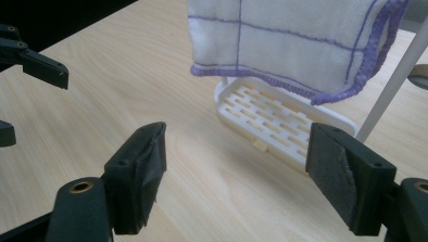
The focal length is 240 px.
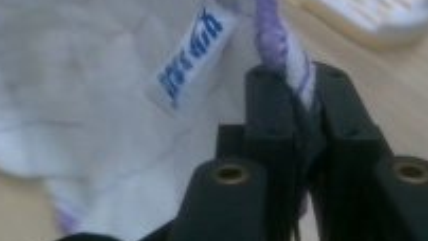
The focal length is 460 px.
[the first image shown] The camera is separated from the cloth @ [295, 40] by 0.143 meters.
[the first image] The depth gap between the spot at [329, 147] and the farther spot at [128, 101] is 0.246 meters.
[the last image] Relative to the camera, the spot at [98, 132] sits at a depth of 0.236 meters.
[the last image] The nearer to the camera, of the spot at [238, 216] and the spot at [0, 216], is the spot at [238, 216].
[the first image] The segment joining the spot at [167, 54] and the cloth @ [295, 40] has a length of 0.282 meters.
